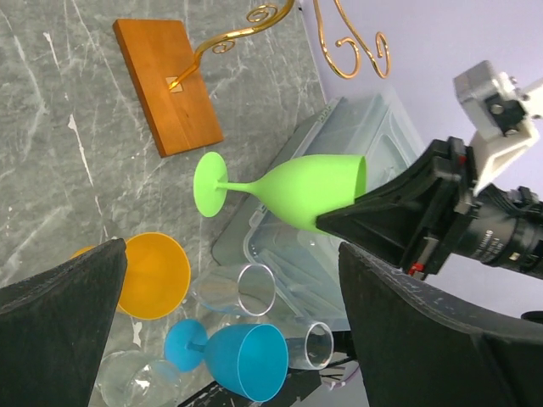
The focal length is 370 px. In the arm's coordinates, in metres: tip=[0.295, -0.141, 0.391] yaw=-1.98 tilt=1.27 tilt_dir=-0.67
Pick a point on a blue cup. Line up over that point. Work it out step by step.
Blue cup: at (232, 356)
Spot straight below the gripper: (32, 289)
Error right in the picture ≈ 0.182 m
Error up in the picture ≈ -0.070 m
Picture right, in the arm's axes = (cos(yaw), sin(yaw)) = (cos(-1.98), sin(-1.98)) = (-0.398, -0.917)
Picture up, in the arm's axes = (-sin(yaw), cos(yaw)) = (0.917, -0.398)
Move = error right · picture right + error up · picture up = 0.182 · (-0.398, -0.917) + (-0.070) · (0.917, -0.398) = (-0.137, -0.139) m
New position = tip + move = (0.295, -0.141) + (-0.137, -0.139) = (0.158, -0.280) m
Length of the move = √((-0.137)² + (-0.139)²) = 0.195 m
Lined up already (within 0.02 m)? 0.195 ≥ 0.02, so no
